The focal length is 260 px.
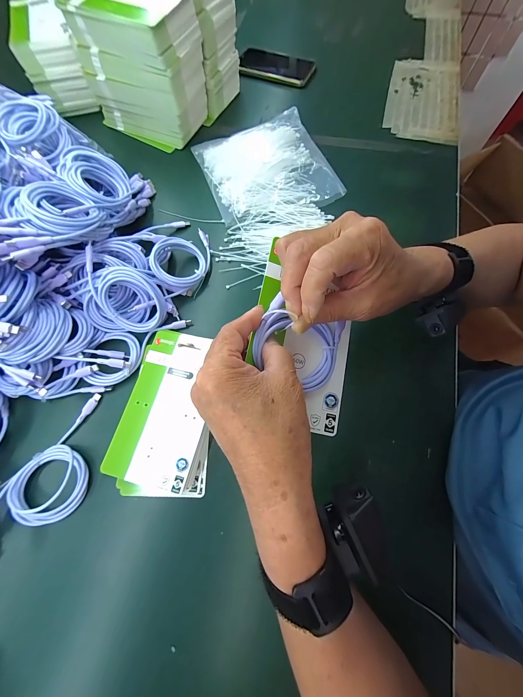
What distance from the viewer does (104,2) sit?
0.371 m

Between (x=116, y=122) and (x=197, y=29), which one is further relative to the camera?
(x=116, y=122)

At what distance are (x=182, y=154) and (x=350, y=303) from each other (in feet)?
1.568

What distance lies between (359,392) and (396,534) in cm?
16.5

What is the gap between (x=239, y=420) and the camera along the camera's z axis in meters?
0.171

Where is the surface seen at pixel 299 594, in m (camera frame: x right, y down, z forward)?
(0.023, 0.149, 0.160)

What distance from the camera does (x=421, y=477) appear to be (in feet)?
1.033

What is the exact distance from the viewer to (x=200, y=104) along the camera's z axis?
0.480 metres

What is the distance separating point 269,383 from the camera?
18.7 cm

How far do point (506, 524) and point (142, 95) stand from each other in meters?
0.722

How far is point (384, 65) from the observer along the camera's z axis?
569 millimetres

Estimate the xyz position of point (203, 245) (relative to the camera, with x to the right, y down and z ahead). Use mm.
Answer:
(-91, -161, 412)

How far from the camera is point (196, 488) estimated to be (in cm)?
30.3

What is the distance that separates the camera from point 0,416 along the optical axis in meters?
0.332

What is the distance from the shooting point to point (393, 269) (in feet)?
0.670

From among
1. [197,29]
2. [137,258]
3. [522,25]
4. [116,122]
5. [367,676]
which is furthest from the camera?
[522,25]

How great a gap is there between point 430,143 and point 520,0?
38.28 inches

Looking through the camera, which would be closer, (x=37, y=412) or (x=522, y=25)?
(x=37, y=412)

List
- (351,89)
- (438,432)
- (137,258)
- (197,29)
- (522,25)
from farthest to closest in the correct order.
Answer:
(522,25)
(351,89)
(197,29)
(137,258)
(438,432)

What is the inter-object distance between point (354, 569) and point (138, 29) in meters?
0.652

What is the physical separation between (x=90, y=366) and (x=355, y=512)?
0.331 meters

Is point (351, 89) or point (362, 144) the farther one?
point (351, 89)

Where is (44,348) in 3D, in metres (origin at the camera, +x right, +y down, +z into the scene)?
(-0.260, 0.000, 0.317)
